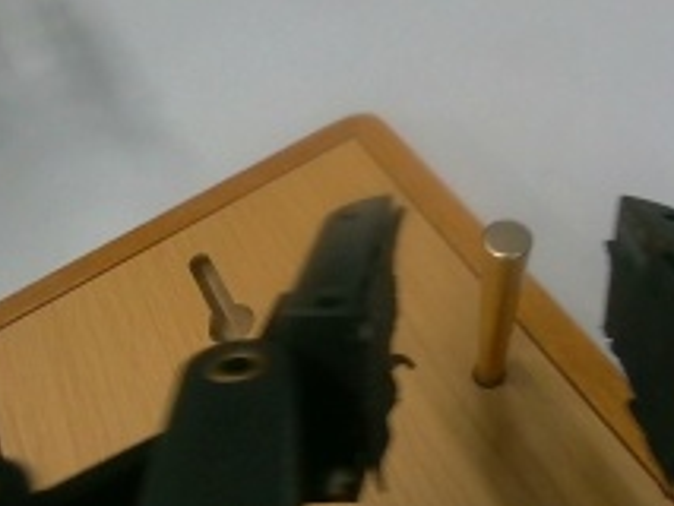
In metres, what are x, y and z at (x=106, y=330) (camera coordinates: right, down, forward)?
(-0.051, 0.017, 0.164)

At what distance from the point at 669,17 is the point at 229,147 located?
5.96 inches

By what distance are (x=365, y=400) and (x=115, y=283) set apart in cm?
11.1

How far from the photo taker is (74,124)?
251 mm

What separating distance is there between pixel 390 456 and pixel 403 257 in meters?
0.046

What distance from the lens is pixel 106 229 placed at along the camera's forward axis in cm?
21.6

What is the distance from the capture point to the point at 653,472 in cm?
11.5

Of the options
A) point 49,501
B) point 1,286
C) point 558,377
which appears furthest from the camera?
point 1,286

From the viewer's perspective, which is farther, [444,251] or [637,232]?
[444,251]

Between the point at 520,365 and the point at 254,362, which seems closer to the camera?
the point at 254,362

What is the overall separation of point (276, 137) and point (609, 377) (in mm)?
134

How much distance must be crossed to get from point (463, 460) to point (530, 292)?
38 millimetres

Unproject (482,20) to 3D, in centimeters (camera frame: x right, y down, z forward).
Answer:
(5.2, -8.2, 23.5)

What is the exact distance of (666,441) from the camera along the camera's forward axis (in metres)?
0.078

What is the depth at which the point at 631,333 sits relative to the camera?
0.290ft

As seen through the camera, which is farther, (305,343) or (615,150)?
(615,150)

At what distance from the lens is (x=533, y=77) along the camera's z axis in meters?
0.211

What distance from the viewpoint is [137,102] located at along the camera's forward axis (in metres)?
0.251

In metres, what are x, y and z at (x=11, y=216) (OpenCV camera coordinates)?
(-0.100, -0.012, 0.229)

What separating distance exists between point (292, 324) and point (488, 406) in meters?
0.067

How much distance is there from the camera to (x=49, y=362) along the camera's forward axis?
0.163 m

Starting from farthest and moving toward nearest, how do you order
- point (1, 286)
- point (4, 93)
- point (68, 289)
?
point (4, 93) → point (1, 286) → point (68, 289)

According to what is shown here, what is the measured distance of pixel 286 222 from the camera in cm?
17.0
